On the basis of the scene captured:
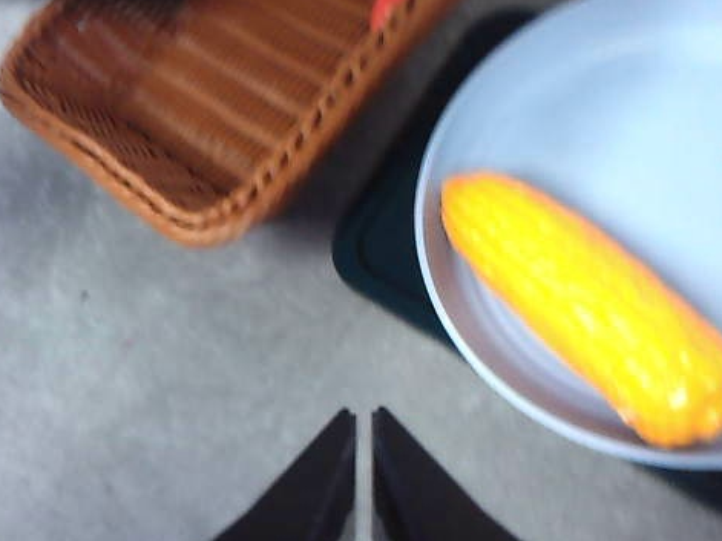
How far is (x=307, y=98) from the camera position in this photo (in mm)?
361

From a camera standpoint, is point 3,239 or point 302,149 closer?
point 302,149

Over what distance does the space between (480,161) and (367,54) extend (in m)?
0.07

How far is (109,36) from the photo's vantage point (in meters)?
0.39

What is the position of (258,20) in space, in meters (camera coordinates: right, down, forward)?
(-0.058, -0.142, 0.392)

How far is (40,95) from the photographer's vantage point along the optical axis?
1.171ft

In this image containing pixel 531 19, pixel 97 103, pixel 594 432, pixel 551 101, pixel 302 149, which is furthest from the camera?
pixel 97 103

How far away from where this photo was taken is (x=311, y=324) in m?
0.32

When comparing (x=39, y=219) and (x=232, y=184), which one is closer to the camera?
(x=232, y=184)

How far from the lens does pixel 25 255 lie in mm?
392

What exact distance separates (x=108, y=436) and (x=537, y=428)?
7.87 inches

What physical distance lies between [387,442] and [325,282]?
0.22m

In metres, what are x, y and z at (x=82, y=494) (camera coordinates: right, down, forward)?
(-0.130, 0.105, 0.326)

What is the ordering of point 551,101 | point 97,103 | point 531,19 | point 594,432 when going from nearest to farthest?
1. point 594,432
2. point 551,101
3. point 531,19
4. point 97,103

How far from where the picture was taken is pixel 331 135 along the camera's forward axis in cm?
28.8

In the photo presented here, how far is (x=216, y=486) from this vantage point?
0.31 meters

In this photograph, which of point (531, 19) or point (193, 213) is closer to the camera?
point (193, 213)

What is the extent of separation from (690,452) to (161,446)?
0.22 m

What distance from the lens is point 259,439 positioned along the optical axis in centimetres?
30.7

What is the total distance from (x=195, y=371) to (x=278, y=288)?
2.19 inches

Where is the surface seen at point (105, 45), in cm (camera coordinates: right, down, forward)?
(-14.4, -12.7, 39.0)

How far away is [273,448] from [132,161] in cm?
14.7

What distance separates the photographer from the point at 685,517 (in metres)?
0.25
